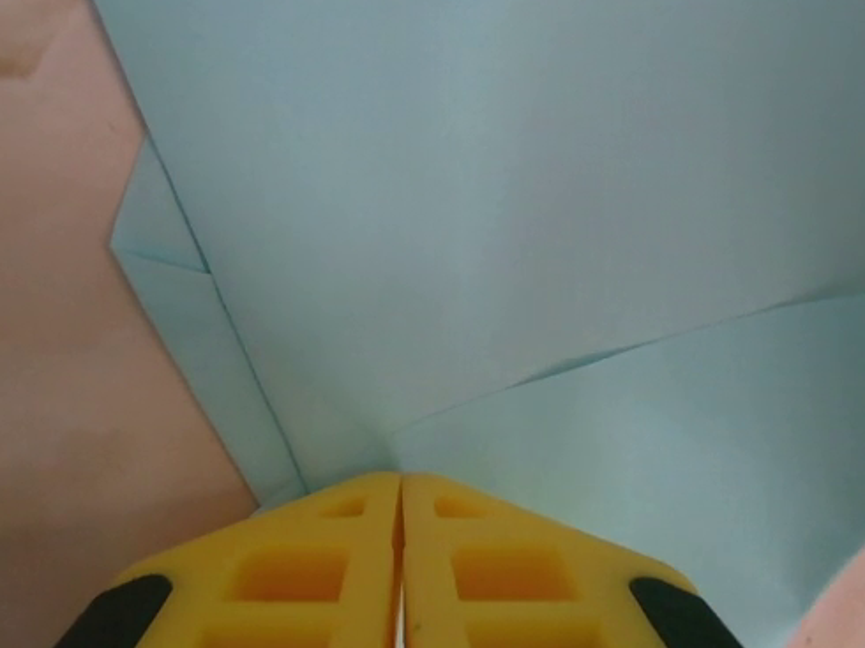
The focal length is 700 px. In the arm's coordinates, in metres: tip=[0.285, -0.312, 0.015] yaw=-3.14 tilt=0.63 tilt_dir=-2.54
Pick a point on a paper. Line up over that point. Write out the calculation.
Paper: pixel (548, 140)
Going straight down, the gripper lands at: (393, 499)
Gap right in the picture ≈ 0.023 m
Gap up in the picture ≈ 0.049 m
Picture right, in the arm's axes = (cos(yaw), sin(yaw)) = (cos(-3.14), sin(-3.14)) = (-1.000, -0.002)
Picture up, in the arm's axes = (-sin(yaw), cos(yaw)) = (0.002, -1.000)
Move = gap right × picture right + gap up × picture up = 0.023 × (-1.000, -0.002) + 0.049 × (0.002, -1.000) = (-0.023, -0.049) m
New position = tip + move = (0.285, -0.312) + (-0.023, -0.049) = (0.262, -0.361) m
Distance to move = √((-0.023)² + (-0.049)²) = 0.054 m
Lined up before moving (within 0.02 m)? 0.054 ≥ 0.02, so no
